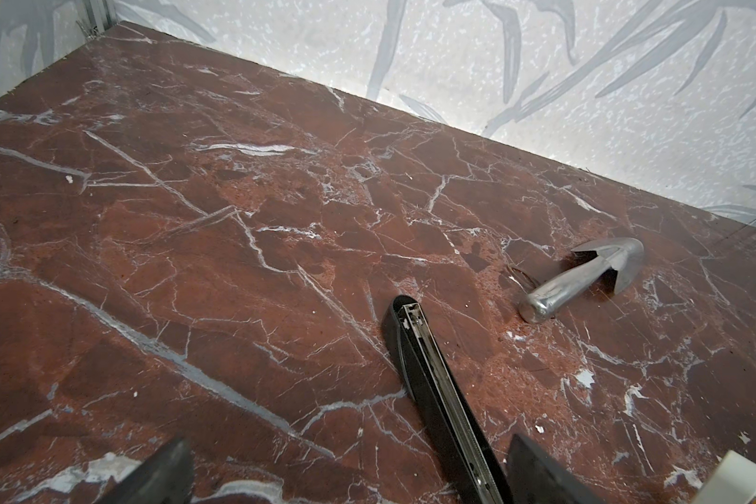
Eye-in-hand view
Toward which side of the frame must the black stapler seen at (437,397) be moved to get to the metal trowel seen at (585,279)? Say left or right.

right

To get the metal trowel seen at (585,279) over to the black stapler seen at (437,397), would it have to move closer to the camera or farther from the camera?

closer

